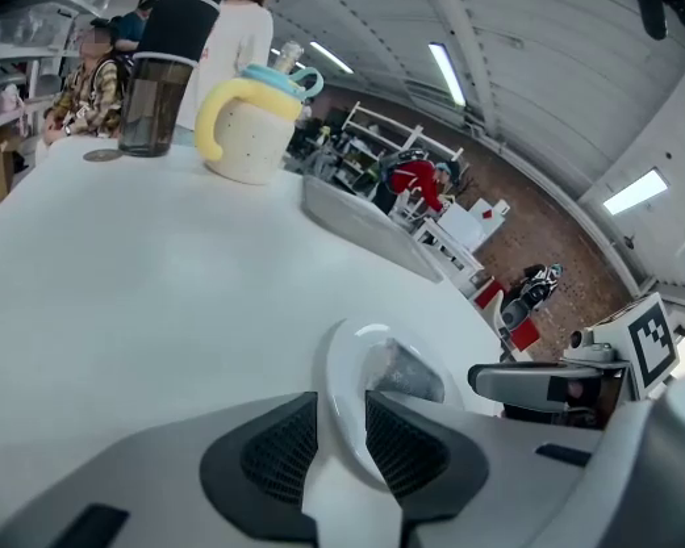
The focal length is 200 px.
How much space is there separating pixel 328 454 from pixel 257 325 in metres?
0.094

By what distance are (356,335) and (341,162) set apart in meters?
4.895

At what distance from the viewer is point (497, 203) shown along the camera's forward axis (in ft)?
9.831

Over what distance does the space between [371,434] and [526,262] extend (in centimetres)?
415.3

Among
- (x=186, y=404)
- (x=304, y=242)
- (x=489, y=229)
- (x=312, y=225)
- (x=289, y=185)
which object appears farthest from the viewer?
(x=489, y=229)

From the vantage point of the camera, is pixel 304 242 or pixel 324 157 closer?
pixel 304 242

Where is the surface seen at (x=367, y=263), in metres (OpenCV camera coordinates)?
(0.038, -0.016, 0.300)

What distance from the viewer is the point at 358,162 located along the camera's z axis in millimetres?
4326

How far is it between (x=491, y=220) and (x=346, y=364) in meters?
3.588

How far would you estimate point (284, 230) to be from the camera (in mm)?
239

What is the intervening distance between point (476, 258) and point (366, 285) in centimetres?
394.5

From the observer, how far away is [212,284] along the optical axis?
0.432ft

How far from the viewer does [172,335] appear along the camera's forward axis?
0.300 feet

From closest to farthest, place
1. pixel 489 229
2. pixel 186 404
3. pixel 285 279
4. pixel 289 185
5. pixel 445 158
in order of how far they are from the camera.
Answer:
pixel 186 404
pixel 285 279
pixel 289 185
pixel 489 229
pixel 445 158

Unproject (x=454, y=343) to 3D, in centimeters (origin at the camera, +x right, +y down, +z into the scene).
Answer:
(17.6, 10.7, 27.5)

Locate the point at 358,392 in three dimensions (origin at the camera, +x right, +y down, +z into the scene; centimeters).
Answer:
(1.1, 7.9, 12.0)

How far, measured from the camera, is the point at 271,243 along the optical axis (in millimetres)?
206

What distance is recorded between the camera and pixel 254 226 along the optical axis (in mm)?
211

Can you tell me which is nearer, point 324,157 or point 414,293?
point 414,293

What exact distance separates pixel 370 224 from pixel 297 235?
9.65 inches

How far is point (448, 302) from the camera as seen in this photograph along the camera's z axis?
1.284 feet

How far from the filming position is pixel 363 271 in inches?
10.74

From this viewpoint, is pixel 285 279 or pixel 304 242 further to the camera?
pixel 304 242
